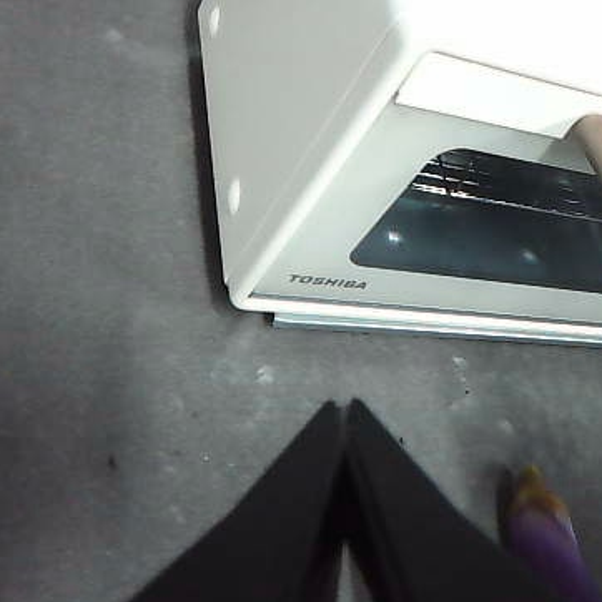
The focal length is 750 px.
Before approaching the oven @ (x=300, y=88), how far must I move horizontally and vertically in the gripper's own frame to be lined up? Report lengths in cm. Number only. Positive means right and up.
(-1.9, 2.1)
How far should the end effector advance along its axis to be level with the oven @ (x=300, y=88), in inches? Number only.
7.9
